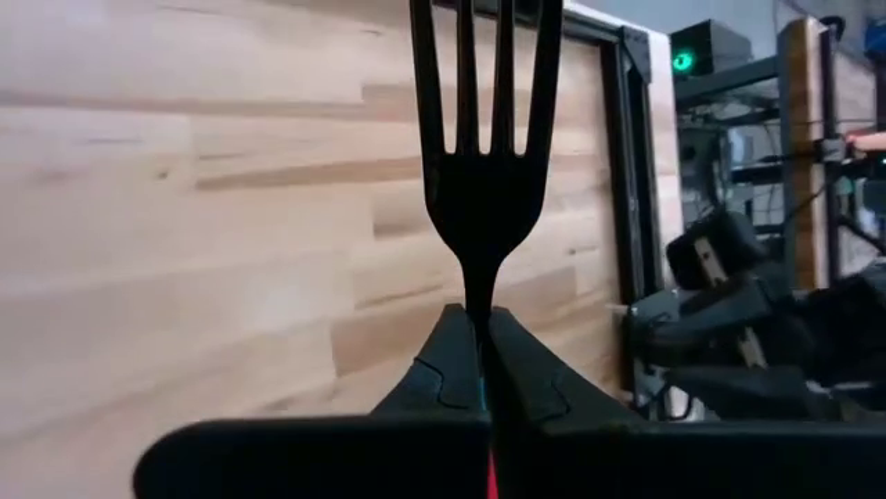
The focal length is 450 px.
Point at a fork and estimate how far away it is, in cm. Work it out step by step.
Pixel: (485, 187)
Edge pixels: (422, 170), (547, 170)
Apparent span = 547 - 422 = 125 px
True span ≈ 2.6 cm
Distance from the camera = focal length · true span / apparent span = 450 · 2.6 / 125 = 9.4 cm
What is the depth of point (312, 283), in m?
0.300
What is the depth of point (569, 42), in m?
0.482
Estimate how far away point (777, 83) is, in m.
1.264
